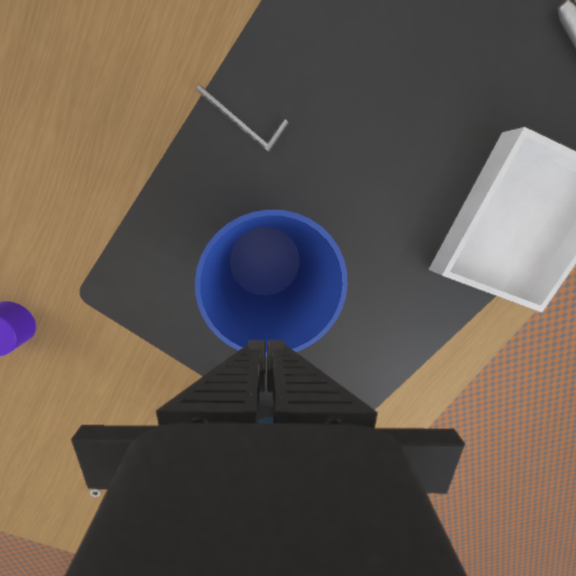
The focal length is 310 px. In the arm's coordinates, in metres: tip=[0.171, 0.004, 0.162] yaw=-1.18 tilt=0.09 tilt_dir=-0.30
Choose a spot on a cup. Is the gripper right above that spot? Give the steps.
Cup: pixel (271, 280)
Where the gripper would land: (257, 277)
Gap right in the image ≈ 0.012 m
Gap up in the image ≈ -0.002 m
Image right, in the arm's axes = (cos(yaw), sin(yaw)) = (cos(-1.18), sin(-1.18)) = (0.381, -0.925)
Image up, in the arm's axes = (-sin(yaw), cos(yaw)) = (0.925, 0.381)
Move = gap right × image right + gap up × image up = 0.012 × (0.381, -0.925) + (-0.002) × (0.925, 0.381) = (0.003, -0.012) m
New position = tip + move = (0.171, 0.004) + (0.003, -0.012) = (0.174, -0.008) m
Distance to move = √(0.003² + (-0.012)²) = 0.012 m
Lined up (within 0.02 m)? 0.012 < 0.02, so yes
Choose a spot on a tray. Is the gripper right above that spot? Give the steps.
Tray: pixel (528, 219)
Where the gripper would land: (257, 277)
Gap right in the image ≈ 0.222 m
Gap up in the image ≈ 0.045 m
Image right, in the arm's axes = (cos(yaw), sin(yaw)) = (cos(-1.18), sin(-1.18)) = (0.381, -0.925)
Image up, in the arm's axes = (-sin(yaw), cos(yaw)) = (0.925, 0.381)
Move = gap right × image right + gap up × image up = 0.222 × (0.381, -0.925) + 0.045 × (0.925, 0.381) = (0.126, -0.188) m
New position = tip + move = (0.171, 0.004) + (0.126, -0.188) = (0.297, -0.184) m
Distance to move = √(0.126² + (-0.188)²) = 0.226 m
Lined up (within 0.02 m)? 0.226 ≥ 0.02, so no
